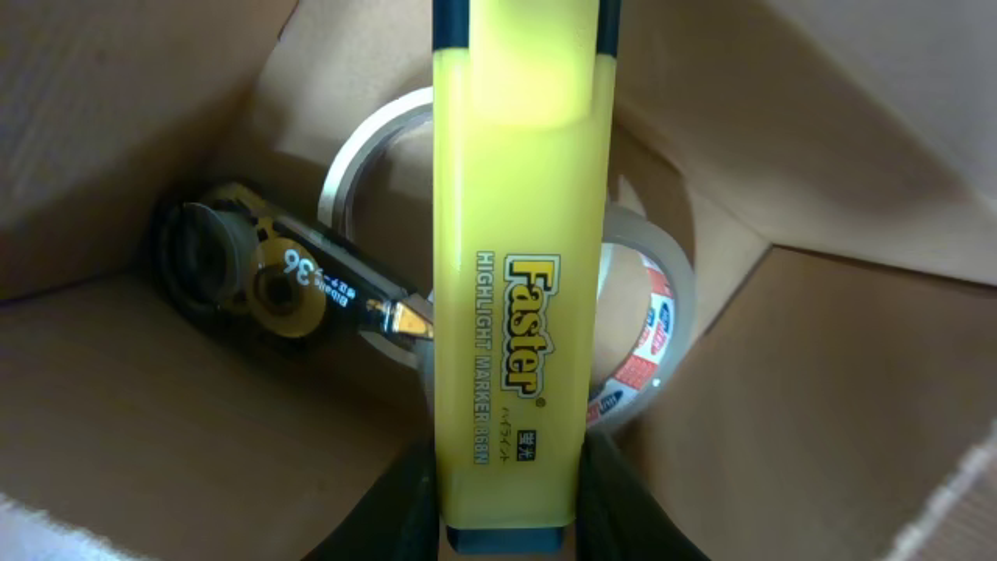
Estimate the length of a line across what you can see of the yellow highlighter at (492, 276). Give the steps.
Physical size ≈ 2.4 cm
Edge pixels: (435, 276), (595, 276)
Apparent size = 595 - 435 = 160 px
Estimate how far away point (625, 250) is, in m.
0.184
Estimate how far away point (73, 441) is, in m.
0.096
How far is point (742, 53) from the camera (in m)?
0.096
